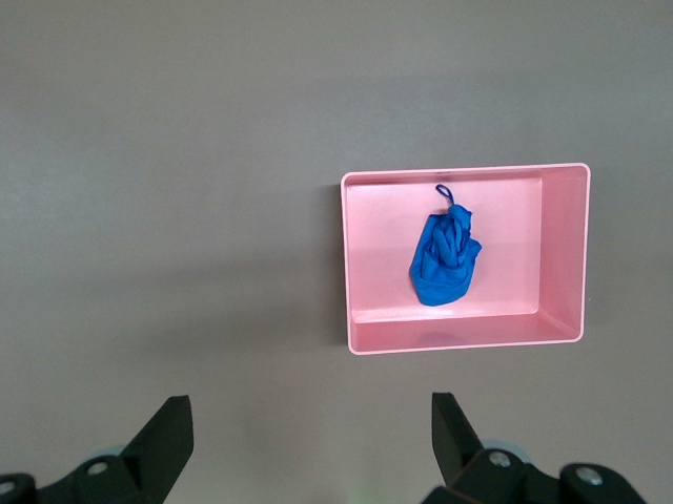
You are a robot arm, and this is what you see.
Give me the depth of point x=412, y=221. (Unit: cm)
61.2 centimetres.

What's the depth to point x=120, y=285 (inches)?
24.3 inches.

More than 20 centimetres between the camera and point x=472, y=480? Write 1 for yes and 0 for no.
0

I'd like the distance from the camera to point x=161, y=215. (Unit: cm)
60.3 centimetres.

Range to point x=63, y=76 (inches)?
22.4 inches.

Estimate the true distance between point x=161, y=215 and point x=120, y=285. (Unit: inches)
5.0 inches.

